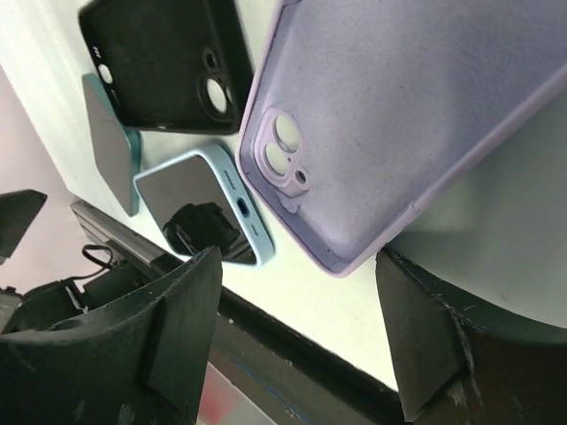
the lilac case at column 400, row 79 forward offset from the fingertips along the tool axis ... 1.5 cm.
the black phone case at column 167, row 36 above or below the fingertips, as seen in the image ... Above.
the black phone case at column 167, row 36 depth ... 18.2 cm.
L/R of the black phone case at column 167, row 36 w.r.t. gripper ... Left.
